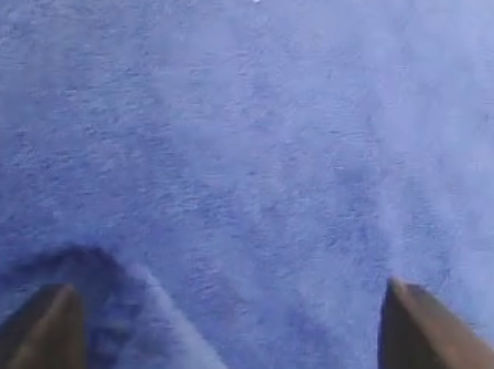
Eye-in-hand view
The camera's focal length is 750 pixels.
At what distance from the camera does the blue towel at pixel (42, 37) appear? Tell me briefly.
Around 16.0 cm.
What translation, sideways and vertical only, points the jaws at the blue towel at pixel (42, 37)? Answer in a sentence.
Translate 4.0 cm to the left and 3.6 cm up.
